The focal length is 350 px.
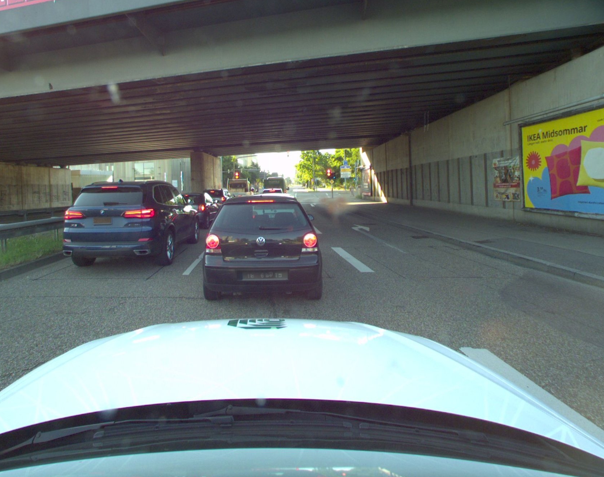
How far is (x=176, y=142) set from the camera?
24158 mm

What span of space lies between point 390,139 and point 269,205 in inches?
973

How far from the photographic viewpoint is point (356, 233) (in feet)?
40.0

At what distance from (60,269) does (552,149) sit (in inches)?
503

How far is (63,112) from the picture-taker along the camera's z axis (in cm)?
1342

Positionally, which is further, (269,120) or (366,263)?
(269,120)

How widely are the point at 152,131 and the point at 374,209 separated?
13878 millimetres

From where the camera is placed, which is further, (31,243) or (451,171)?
(451,171)

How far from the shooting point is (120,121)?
15427 mm

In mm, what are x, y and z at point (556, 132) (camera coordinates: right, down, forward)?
(6893, -2942, 10434)

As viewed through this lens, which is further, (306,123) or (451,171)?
(306,123)

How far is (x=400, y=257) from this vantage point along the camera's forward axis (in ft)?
26.9

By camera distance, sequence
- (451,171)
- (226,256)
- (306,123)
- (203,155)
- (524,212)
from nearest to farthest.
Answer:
(226,256), (524,212), (451,171), (306,123), (203,155)

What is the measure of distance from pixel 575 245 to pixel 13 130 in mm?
22798

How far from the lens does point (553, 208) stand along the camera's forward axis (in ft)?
36.0

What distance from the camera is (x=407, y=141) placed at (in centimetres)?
2240

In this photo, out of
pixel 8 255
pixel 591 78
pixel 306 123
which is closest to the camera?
pixel 8 255

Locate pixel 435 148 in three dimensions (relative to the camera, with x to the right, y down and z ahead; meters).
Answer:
(6.68, -4.61, 18.64)

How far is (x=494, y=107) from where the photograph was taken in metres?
13.3

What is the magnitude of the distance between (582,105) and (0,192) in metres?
40.1

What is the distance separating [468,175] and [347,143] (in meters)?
16.6

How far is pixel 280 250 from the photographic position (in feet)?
14.7

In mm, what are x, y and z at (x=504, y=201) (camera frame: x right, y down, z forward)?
(6925, -1356, 13304)
